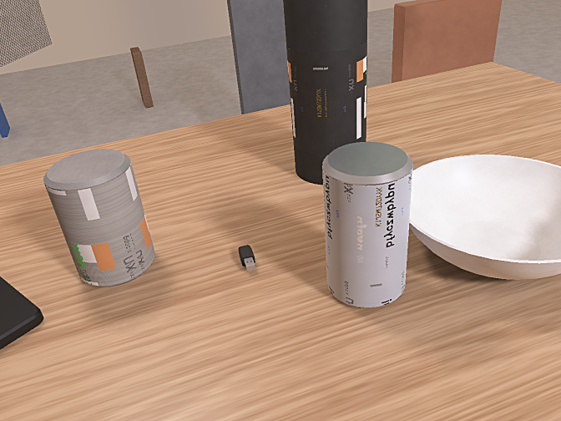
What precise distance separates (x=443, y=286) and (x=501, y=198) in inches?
5.45

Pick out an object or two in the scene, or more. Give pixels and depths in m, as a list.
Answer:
- plug (247, 257): 0.458 m
- bowl (512, 215): 0.488 m
- can (101, 215): 0.411 m

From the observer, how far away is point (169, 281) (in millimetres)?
454

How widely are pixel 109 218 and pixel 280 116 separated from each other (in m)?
0.429

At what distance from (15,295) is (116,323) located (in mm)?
104

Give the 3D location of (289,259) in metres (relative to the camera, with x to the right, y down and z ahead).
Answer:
(0.008, 0.046, 0.467)

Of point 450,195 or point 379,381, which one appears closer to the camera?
point 379,381

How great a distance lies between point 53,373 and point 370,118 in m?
0.557

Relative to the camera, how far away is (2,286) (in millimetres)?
447

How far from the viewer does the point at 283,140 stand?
70.6 centimetres

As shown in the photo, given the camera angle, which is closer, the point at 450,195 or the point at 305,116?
the point at 450,195

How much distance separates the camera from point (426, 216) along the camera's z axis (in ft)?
1.573

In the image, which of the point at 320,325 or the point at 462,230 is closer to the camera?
the point at 320,325

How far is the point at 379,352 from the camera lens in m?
0.363

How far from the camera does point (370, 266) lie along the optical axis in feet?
1.230

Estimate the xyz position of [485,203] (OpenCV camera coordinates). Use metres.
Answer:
(0.207, -0.007, 0.501)

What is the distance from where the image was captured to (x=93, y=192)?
39.9 centimetres

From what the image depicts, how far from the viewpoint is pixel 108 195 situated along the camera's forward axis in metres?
0.407
